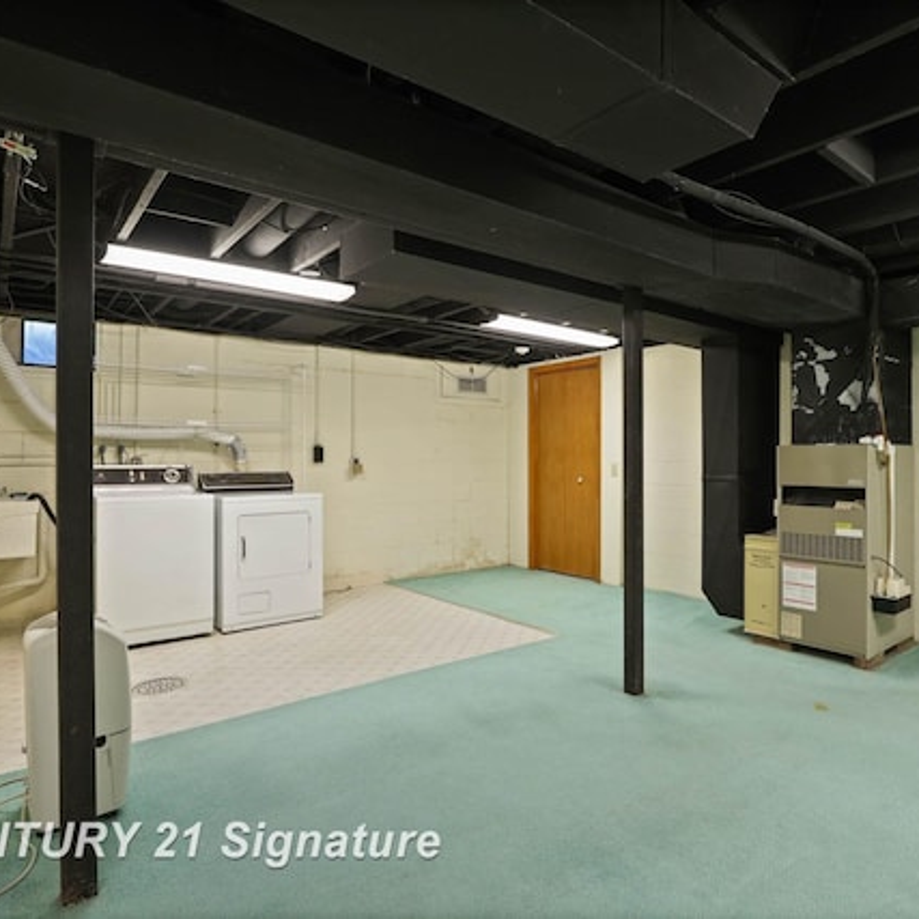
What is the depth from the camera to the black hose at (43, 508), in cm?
450.4
